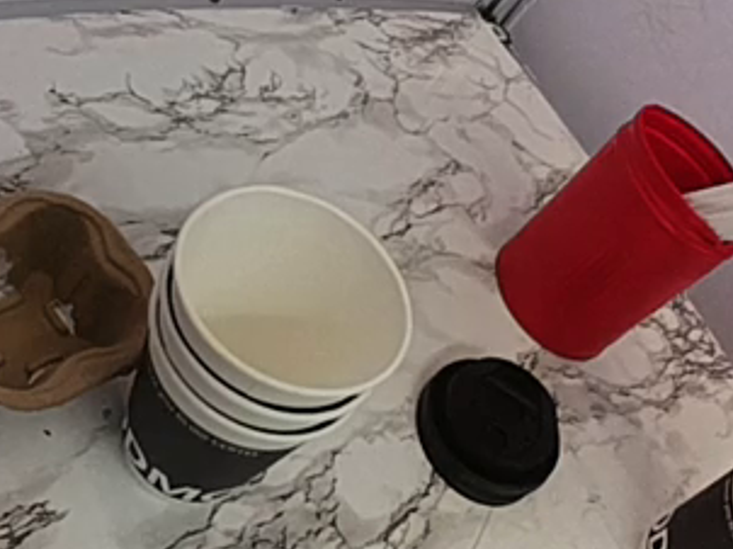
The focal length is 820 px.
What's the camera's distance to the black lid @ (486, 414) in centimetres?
46.1 centimetres
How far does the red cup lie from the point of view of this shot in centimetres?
48.5 centimetres
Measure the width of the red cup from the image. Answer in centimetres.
9.8 centimetres
